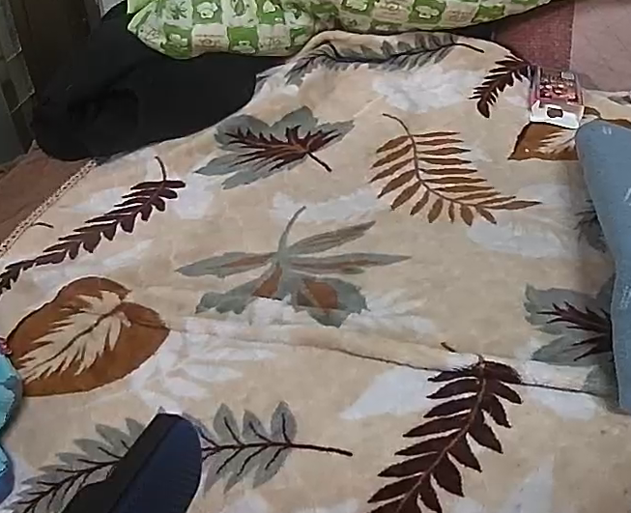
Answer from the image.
[request] which is nearer, the black cloth at (135, 90) or the leaf-patterned blanket at (348, 283)
[reply] The leaf-patterned blanket.
[request] What's the depth of the small card packet at (556, 95) in this frame?
[reply] Around 64.1cm.
[request] The spot at (441, 298) or the spot at (322, 221): which one is farther away from the camera?
[reply] The spot at (322, 221).
[request] Nearer to camera: the spot at (415, 265), or the spot at (52, 186)?
[reply] The spot at (415, 265).
[request] Camera-to-spot at (129, 51) range?
[reply] Around 66.0cm.
[request] Can you tell me whether the spot at (501, 21) or the spot at (613, 213) is closer to the camera?
[reply] The spot at (613, 213).
[request] how far is it the small card packet at (556, 95) to the leaf-patterned blanket at (348, 283)
[reply] Around 37.7cm.
